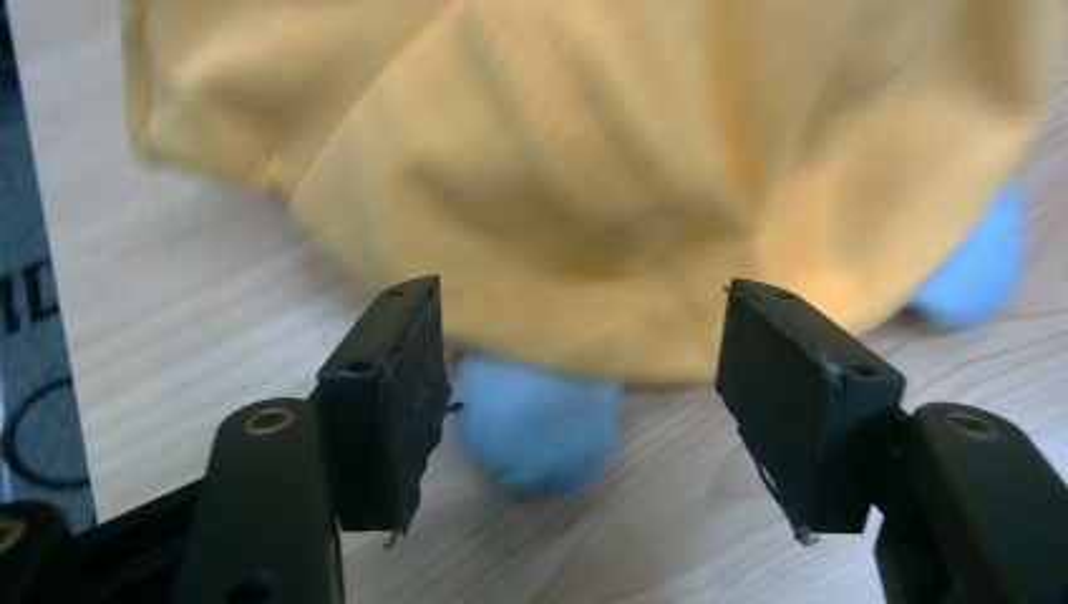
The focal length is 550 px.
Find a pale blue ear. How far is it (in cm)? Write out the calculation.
Location: (965, 295)
Opposite edges: (962, 247), (1013, 288)
Apparent size = √((1013 - 962)² + (288 - 247)²) = 65 px
Physical size ≈ 1.8 cm
Depth = focal length × physical size / apparent size = 550 × 1.8 / 65 = 15.2 cm
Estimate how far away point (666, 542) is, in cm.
14.0
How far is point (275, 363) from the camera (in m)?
0.165
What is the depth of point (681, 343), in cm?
15.1
